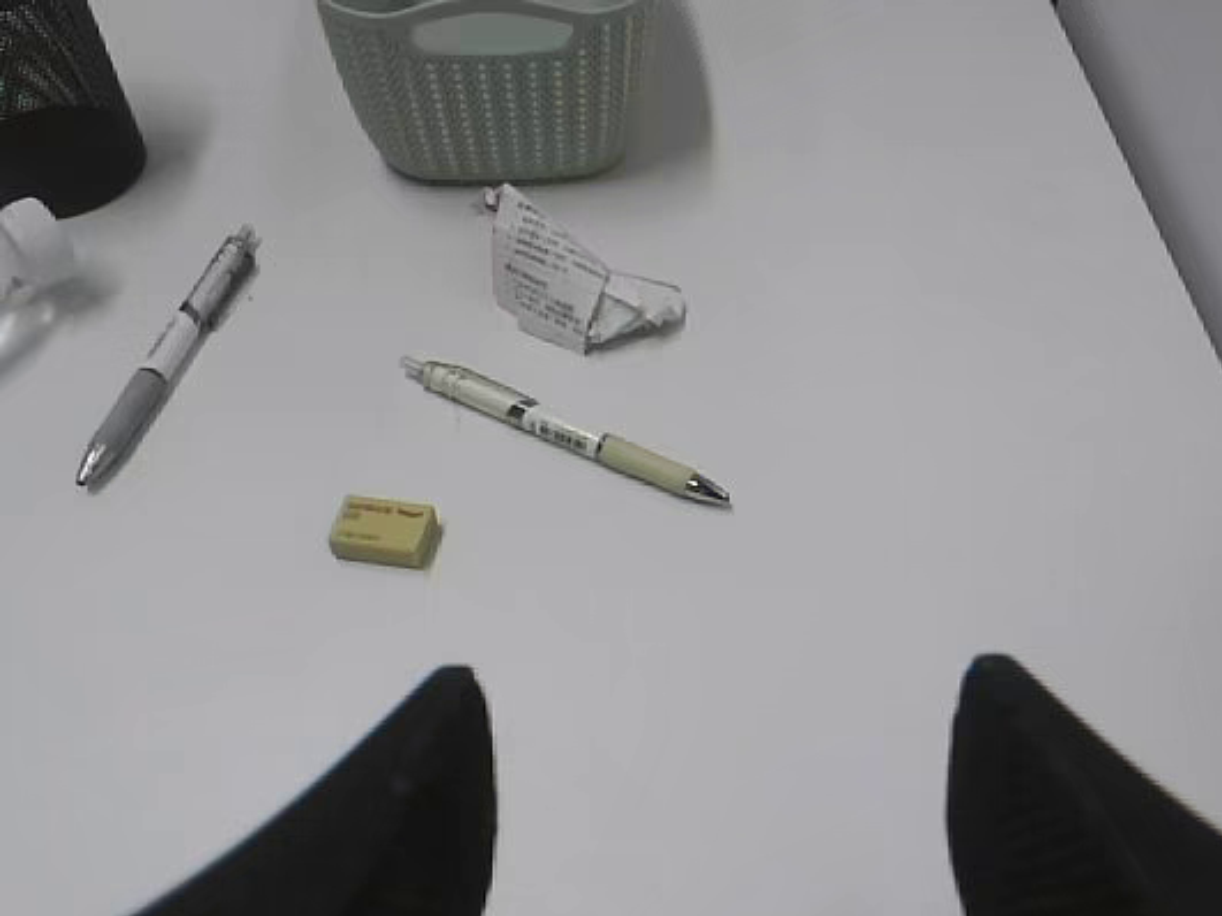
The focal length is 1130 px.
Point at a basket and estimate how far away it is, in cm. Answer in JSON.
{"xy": [468, 90], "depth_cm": 48.5}
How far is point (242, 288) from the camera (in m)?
0.481
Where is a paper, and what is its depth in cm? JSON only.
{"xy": [569, 300], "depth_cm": 46.1}
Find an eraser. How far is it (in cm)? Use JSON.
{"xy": [376, 530], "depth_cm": 39.7}
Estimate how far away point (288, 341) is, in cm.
46.5
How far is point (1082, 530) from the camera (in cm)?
43.0
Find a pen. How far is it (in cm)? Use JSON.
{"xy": [452, 380], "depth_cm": 44.7}
